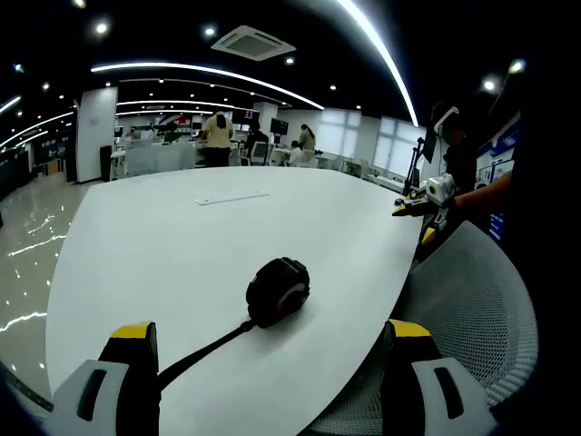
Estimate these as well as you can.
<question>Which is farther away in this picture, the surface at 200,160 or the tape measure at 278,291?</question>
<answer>the surface at 200,160</answer>
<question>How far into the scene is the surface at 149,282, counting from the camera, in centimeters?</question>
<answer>26.1 cm</answer>
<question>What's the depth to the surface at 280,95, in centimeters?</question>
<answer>546.6 cm</answer>
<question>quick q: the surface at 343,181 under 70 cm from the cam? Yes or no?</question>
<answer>no</answer>
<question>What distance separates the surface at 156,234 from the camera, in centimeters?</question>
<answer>38.7 cm</answer>
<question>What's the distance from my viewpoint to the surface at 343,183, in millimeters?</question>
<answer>1407 mm</answer>
